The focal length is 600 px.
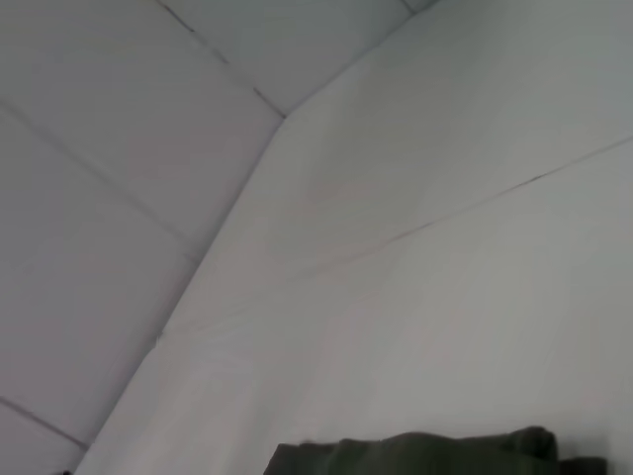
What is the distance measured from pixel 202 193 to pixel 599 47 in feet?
2.623

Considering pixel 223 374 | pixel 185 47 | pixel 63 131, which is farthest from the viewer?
pixel 185 47

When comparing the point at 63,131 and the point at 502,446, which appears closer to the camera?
the point at 502,446

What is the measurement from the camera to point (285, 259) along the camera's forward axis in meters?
0.772

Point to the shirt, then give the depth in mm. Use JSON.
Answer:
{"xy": [415, 455], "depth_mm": 290}

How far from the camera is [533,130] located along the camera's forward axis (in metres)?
0.524

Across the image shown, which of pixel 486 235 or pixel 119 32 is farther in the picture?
pixel 119 32

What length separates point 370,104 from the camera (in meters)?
0.920

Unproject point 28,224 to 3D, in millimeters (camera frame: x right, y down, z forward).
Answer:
(-465, -26, 959)

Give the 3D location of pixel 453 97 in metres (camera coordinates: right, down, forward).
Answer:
(0.152, -0.166, 0.698)

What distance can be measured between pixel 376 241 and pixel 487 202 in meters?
0.138

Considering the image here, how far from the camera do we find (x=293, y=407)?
1.719 ft

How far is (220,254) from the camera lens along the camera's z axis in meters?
1.022

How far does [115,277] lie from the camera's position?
1.013m

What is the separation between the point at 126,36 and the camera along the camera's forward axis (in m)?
1.164

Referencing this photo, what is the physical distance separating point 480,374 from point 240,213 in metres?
0.766

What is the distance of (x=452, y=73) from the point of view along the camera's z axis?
74.8 cm

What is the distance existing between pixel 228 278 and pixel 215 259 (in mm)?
135
